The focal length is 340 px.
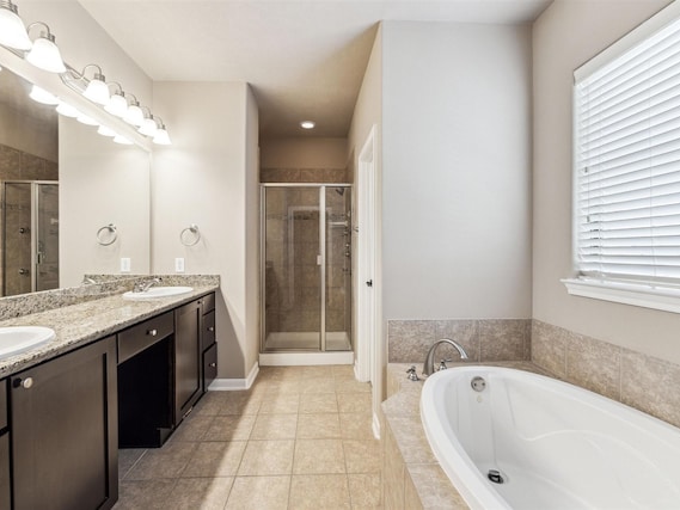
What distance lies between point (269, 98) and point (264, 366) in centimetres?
262

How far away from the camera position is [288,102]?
10.7 ft

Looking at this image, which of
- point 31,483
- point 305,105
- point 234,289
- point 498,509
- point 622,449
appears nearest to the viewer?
point 498,509

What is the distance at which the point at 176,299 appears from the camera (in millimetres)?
2155

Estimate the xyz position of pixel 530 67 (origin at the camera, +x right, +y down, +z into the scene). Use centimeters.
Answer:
(114, -113, 210)

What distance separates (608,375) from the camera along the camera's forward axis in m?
1.54

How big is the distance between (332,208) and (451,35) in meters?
1.93

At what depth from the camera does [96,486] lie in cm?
134

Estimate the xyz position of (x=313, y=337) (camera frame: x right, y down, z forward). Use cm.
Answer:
(-29, 89, 366)

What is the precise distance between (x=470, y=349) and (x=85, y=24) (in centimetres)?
301

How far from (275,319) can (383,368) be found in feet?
6.15

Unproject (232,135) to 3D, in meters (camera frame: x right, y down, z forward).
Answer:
(-0.91, -1.00, 2.82)

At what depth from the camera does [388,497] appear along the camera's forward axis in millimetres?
1309

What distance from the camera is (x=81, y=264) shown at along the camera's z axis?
80.0 inches

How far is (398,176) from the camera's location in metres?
2.01

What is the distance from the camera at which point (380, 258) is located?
204 cm

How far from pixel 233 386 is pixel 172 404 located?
838 millimetres

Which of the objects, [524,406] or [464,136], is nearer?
[524,406]

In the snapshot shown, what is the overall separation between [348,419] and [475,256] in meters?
1.39

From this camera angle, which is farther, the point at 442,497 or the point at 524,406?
the point at 524,406

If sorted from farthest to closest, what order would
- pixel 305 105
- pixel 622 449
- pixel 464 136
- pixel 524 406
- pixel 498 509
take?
pixel 305 105, pixel 464 136, pixel 524 406, pixel 622 449, pixel 498 509

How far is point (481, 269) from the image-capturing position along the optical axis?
6.80ft

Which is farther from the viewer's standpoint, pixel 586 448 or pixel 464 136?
pixel 464 136
